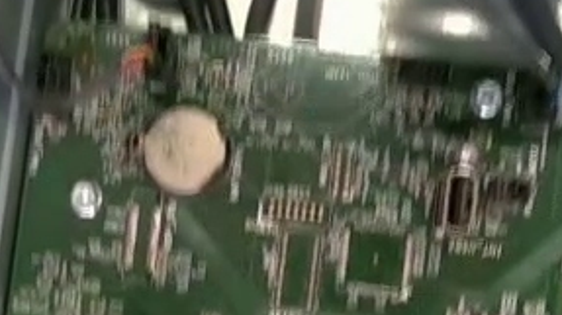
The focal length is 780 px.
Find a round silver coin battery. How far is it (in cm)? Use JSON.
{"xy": [187, 147], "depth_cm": 18.5}
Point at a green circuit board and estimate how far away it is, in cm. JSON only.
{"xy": [365, 265], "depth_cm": 18.8}
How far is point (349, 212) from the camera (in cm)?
18.9
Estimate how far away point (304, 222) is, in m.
0.189
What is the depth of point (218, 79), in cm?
19.2
